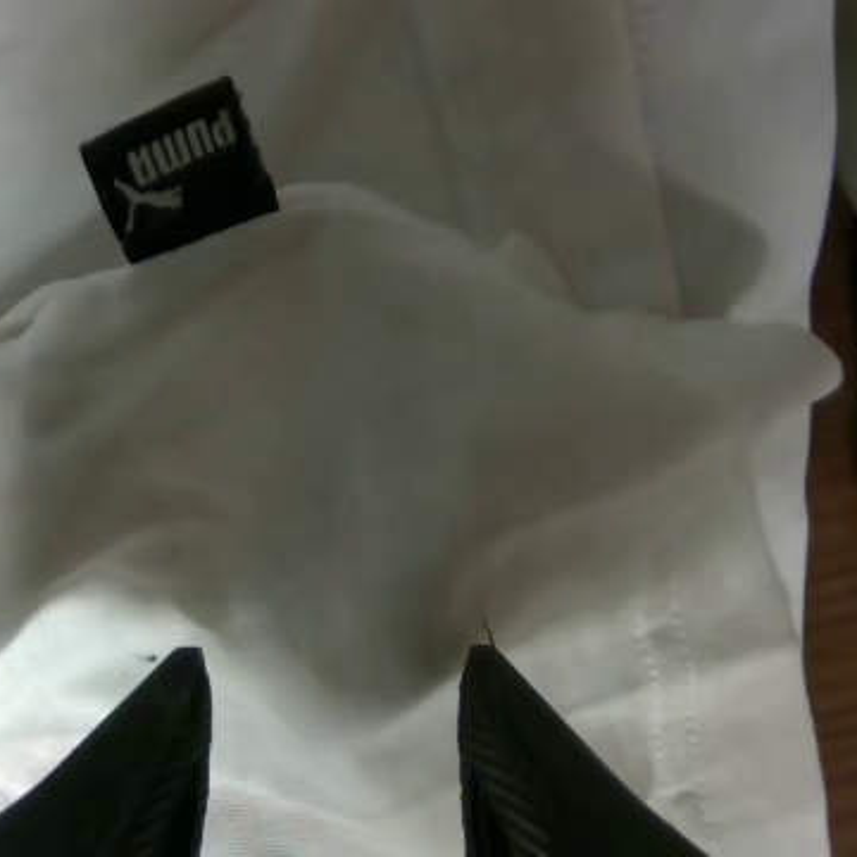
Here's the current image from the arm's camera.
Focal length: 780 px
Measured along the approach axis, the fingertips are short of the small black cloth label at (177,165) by 2.6 cm.
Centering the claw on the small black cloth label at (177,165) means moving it 1.9 cm to the left and 6.1 cm up.
